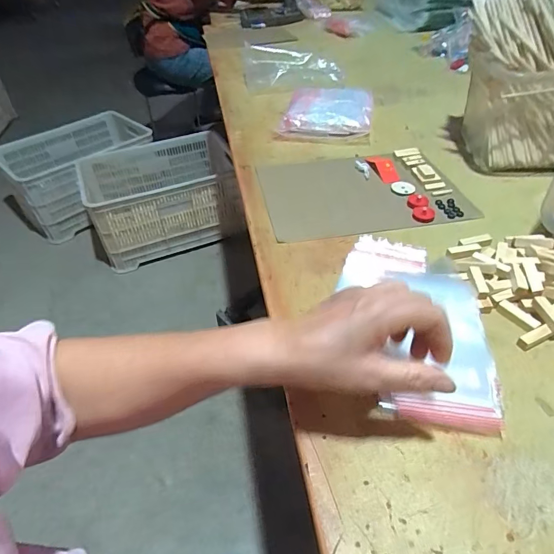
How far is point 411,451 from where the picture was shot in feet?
1.011

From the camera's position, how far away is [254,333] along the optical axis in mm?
301

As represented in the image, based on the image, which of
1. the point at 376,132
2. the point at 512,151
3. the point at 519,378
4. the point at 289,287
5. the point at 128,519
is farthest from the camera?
the point at 128,519

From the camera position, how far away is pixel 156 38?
1.679 metres

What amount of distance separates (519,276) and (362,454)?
264 millimetres

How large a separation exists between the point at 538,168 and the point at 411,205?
0.227 m

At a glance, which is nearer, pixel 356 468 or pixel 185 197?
pixel 356 468

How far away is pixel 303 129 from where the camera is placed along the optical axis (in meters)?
0.731

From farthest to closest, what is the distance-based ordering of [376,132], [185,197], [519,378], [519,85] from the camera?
[185,197], [376,132], [519,85], [519,378]

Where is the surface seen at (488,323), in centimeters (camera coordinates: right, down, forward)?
(21.1, 4.6, 39.7)

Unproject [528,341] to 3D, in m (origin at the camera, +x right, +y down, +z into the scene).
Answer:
(0.236, 0.060, 0.373)

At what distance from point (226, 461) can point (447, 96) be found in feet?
3.302

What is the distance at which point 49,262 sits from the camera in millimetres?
1683

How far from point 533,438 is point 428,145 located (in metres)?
0.532

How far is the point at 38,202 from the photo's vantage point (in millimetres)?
1606

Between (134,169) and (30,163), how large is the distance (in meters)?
0.526

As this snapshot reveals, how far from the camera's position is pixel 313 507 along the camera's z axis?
28.0cm

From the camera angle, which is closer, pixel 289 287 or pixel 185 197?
pixel 289 287

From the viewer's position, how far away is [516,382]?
353 millimetres

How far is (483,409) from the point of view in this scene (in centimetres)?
32.2

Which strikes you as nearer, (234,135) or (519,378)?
(519,378)

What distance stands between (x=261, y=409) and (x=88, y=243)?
1.091 metres

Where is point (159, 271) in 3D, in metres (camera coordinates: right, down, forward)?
(-0.487, -0.024, 1.634)
